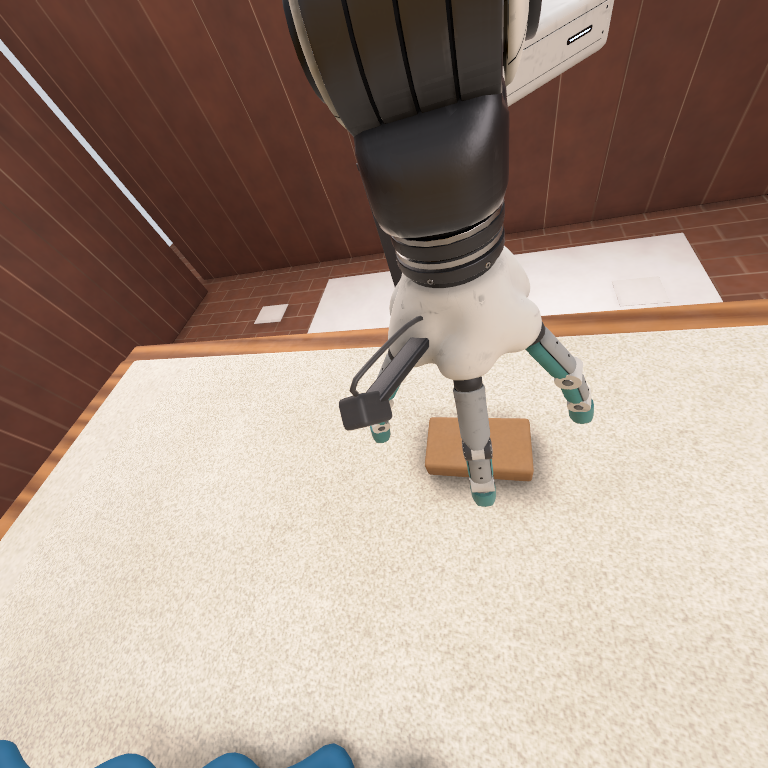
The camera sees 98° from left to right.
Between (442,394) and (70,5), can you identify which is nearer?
(442,394)

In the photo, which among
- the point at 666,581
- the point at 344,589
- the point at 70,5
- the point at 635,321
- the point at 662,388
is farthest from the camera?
the point at 70,5

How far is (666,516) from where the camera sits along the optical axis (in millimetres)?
378

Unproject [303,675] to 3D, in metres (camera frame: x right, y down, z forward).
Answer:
(-0.094, 0.340, 0.385)

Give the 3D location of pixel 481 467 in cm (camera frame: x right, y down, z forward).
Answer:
(6.7, 5.7, 22.6)

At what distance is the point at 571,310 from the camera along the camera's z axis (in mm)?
1495

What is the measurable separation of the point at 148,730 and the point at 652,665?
1.848ft

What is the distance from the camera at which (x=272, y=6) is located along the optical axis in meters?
1.340

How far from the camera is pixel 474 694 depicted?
0.337 metres

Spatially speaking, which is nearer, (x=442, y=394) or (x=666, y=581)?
(x=666, y=581)

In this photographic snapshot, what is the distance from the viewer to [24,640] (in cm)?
50.4

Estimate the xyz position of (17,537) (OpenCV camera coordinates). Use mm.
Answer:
(-699, 293, 629)

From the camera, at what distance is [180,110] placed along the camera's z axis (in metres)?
1.703

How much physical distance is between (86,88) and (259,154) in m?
0.888

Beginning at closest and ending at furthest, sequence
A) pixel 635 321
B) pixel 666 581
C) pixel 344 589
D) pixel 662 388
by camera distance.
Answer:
1. pixel 666 581
2. pixel 344 589
3. pixel 662 388
4. pixel 635 321

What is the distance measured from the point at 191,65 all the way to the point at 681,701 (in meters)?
2.464

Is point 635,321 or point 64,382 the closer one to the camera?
point 635,321

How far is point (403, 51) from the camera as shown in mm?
100

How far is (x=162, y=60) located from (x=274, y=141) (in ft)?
1.806

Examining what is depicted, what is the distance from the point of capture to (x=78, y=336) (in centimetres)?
174.0

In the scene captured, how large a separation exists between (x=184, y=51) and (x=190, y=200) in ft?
2.535

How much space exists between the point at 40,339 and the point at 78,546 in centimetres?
159.5

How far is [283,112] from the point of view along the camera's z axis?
1.635 meters
